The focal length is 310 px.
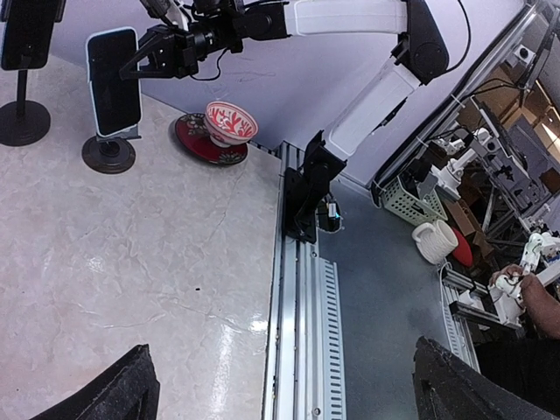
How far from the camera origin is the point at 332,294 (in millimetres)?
514

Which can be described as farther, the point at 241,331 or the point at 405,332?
the point at 405,332

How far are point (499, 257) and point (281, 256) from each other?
3420 mm

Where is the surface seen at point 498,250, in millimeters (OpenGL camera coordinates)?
(2454, -454, -2880)

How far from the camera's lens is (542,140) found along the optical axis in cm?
305.9

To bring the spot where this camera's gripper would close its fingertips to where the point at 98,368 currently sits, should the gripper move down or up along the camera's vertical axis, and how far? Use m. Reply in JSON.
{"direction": "down", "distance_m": 0.117}

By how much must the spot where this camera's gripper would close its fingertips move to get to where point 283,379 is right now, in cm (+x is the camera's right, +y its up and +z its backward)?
(0.1, -17.0, -27.0)

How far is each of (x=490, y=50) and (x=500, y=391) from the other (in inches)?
31.37

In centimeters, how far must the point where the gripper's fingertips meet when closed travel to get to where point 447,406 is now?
5.6

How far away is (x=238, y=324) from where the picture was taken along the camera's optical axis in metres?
0.391

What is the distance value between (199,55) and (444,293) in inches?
30.60

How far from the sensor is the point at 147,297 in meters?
0.346

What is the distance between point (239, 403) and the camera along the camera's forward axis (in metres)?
0.315

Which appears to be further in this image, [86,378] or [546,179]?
[546,179]

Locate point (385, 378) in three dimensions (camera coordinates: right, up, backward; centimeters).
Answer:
(17.4, -28.0, -44.4)

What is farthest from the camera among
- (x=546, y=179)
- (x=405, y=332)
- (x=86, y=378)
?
(x=546, y=179)

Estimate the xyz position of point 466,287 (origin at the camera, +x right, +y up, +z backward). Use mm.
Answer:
(549, -227, -782)

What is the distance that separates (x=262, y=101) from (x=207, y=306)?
0.504 metres

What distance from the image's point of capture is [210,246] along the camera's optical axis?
17.78 inches

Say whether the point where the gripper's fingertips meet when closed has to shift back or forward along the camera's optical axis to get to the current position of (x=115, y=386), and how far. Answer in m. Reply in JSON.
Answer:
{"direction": "back", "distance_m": 0.027}

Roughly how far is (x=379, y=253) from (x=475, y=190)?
11.825 ft

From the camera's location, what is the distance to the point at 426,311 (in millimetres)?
629

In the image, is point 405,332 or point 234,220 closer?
point 234,220

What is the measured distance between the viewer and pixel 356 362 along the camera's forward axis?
439 mm

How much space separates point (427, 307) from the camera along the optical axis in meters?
0.638

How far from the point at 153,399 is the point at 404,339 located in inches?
21.79

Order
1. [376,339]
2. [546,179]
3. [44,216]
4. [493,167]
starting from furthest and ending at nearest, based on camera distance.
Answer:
1. [493,167]
2. [546,179]
3. [376,339]
4. [44,216]
